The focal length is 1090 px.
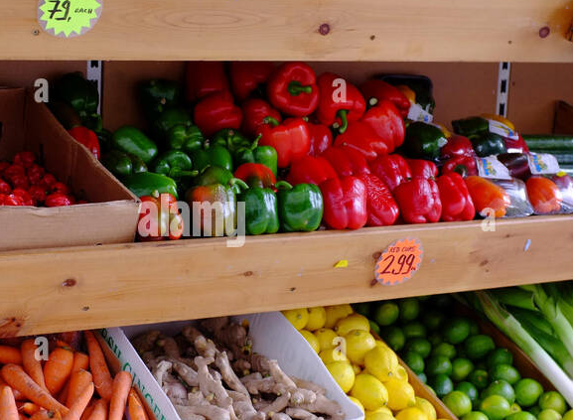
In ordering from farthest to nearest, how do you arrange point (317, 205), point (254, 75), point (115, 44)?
point (254, 75)
point (317, 205)
point (115, 44)

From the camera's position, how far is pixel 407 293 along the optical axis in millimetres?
2685

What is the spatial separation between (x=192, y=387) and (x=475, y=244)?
0.78 m

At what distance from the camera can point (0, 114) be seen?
8.89ft

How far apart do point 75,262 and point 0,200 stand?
27cm

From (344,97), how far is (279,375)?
84 cm

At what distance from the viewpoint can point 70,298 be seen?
7.24 feet

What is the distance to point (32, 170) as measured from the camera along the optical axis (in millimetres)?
2531

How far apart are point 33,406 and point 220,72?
106 cm

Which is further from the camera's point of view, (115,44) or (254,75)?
(254,75)

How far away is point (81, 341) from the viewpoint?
2729mm

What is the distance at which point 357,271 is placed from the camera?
256 centimetres

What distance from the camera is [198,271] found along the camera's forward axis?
235 cm

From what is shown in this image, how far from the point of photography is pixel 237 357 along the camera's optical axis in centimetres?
284

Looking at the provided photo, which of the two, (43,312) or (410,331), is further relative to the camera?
(410,331)

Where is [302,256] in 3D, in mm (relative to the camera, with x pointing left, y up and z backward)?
(-35, -106, -2477)

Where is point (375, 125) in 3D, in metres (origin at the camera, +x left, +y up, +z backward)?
(-0.24, 0.23, -3.05)

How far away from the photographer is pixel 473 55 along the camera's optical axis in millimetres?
2569

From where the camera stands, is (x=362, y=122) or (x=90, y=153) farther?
(x=362, y=122)

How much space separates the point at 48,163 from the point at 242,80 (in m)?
0.63

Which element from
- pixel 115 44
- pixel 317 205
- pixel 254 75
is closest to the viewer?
pixel 115 44

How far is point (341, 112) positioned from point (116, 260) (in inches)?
41.9

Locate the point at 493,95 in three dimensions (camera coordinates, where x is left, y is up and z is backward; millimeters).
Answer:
(-677, 374, -3705)
